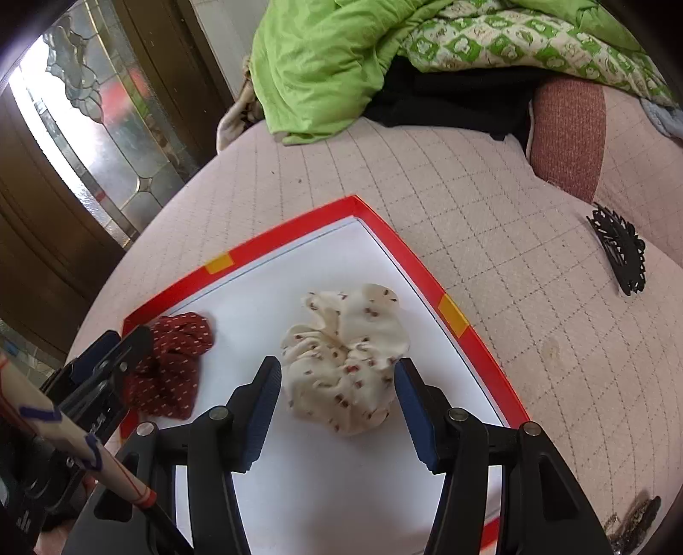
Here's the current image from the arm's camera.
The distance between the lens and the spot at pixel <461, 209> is 22.3 cm.
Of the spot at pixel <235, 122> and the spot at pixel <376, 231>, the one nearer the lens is the spot at pixel <376, 231>.
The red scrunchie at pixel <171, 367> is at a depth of 16.2 cm.
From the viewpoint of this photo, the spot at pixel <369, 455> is 13.2 cm away.
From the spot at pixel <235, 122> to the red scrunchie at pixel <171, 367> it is 54.7 cm.
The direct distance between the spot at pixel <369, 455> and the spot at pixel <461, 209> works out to 22.3 cm.
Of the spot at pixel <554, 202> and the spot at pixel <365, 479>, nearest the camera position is the spot at pixel <365, 479>.
